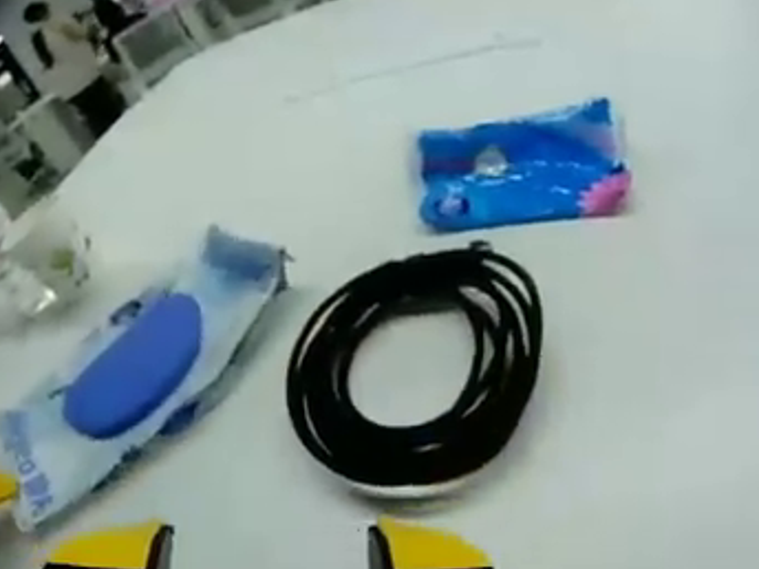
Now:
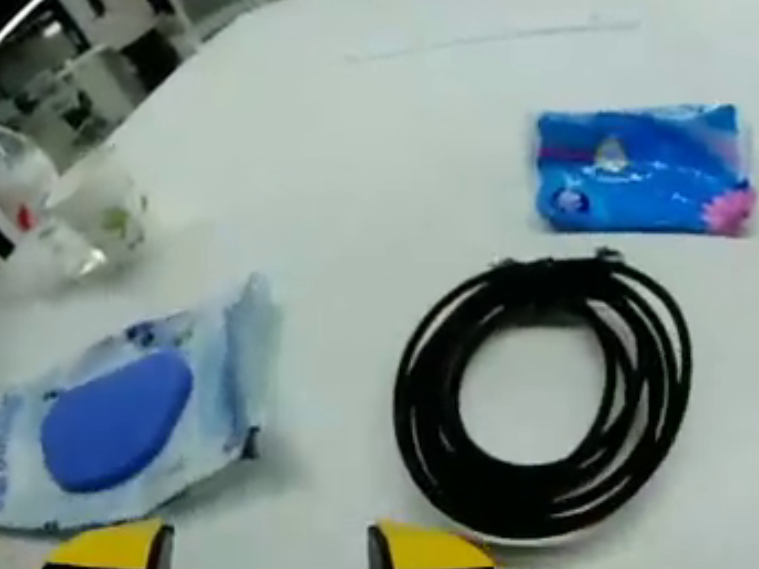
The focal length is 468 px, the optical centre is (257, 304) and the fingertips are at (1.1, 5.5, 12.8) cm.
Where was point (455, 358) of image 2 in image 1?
[341, 350]
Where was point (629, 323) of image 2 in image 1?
[496, 301]
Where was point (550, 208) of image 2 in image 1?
[432, 214]
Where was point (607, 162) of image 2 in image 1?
[488, 167]
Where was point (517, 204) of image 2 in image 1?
[404, 214]
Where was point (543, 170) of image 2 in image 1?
[428, 182]
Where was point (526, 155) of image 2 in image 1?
[408, 171]
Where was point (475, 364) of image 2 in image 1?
[362, 352]
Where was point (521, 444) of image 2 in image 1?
[400, 411]
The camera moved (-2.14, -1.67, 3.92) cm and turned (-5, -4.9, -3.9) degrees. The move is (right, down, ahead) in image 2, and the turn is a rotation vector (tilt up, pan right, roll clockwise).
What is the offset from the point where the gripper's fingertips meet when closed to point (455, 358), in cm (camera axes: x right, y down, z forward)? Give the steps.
Same point in image 1: (341, 350)
Lens distortion: too large to triangulate
Depth ≈ 17.1 cm
Right of the camera ≈ 7.7 cm
Down from the camera ≈ 2.1 cm
Offset = (right, down, depth) - fingertips = (7.7, 2.1, 17.1) - (1.1, 5.5, 12.8) = (6.6, -3.4, 4.3) cm
Between the fingers? no
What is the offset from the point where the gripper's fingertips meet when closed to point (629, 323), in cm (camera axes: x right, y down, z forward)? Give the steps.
Same point in image 1: (496, 301)
Lens distortion: too large to triangulate
Depth ≈ 13.4 cm
Right of the camera ≈ 13.9 cm
Down from the camera ≈ 0.7 cm
Offset = (right, down, depth) - fingertips = (13.9, 0.7, 13.4) - (1.1, 5.5, 12.8) = (12.8, -4.8, 0.6) cm
Between the fingers? no
